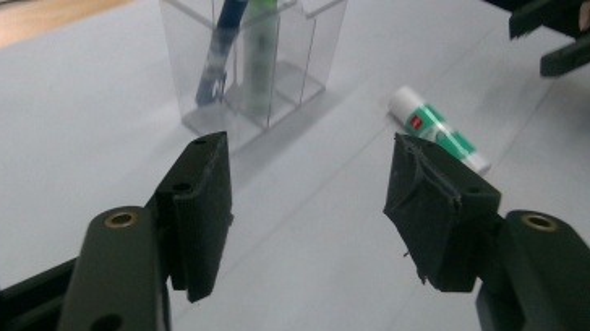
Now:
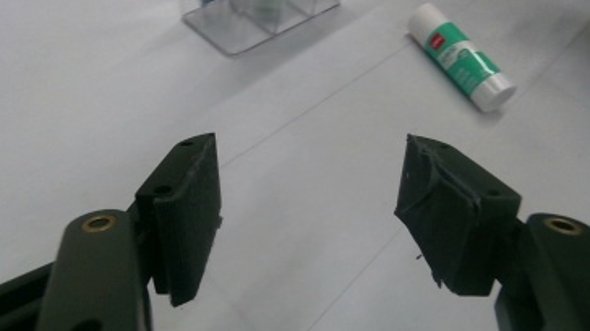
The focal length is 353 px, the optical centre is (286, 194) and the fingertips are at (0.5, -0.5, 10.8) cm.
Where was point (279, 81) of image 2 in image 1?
[274, 176]
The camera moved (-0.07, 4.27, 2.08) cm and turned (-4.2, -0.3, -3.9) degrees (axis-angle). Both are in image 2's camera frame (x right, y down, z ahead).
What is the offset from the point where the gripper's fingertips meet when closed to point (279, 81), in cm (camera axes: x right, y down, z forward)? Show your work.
In image 1: (274, 176)
Lens distortion: small
Without the rotation = (274, 176) rotated by (4.2, 0.3, 3.9) degrees = (278, 149)
Disparity in y = 149 - 81 = 68 px
Pixels from centre = 149 - 194 = -45 px
Depth = (focal length * move down - pixels from centre * move ahead) / disparity = (353 * 4.27 - (-45) * 2.08) / 68 = (1507.31 - (-93.6)) / 68 = 1600.91 / 68 = 23.5 cm
Right of the camera = (x - centre x) * depth / focal length = (279 - 286) * 23.5 / 353 = -0.5 cm
Down from the camera = (y - centre y) * depth / focal length = (81 - 194) * 23.5 / 353 = -7.5 cm
Offset = (right, down, depth) - fingertips = (-0.5, -7.5, 23.5) - (0.5, -0.5, 10.8) = (-1.0, -7.0, 12.7) cm
Between the fingers? no
